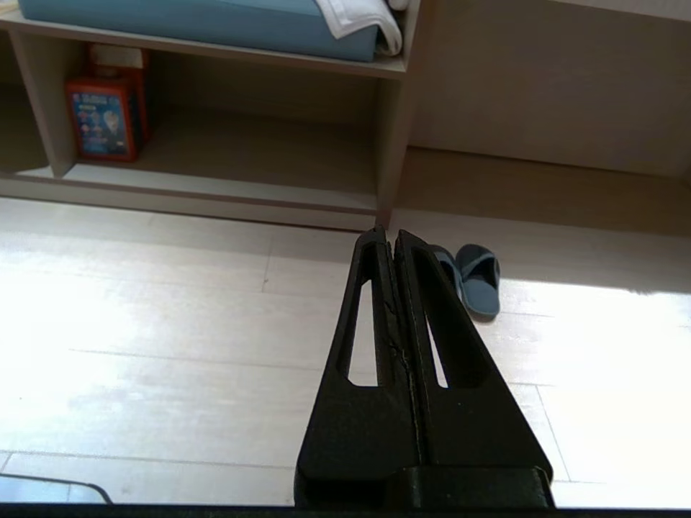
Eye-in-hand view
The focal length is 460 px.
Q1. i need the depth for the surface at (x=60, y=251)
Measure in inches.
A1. roughly 41.1 inches

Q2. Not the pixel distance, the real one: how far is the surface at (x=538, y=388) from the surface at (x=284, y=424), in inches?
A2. roughly 19.8 inches

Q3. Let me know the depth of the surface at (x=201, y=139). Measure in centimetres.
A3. roughly 134.6 centimetres

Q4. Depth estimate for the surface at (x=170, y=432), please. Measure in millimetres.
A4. roughly 760 millimetres

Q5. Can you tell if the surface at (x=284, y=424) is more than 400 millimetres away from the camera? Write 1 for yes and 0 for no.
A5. 1

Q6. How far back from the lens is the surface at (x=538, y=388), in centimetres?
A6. roughly 91.2 centimetres

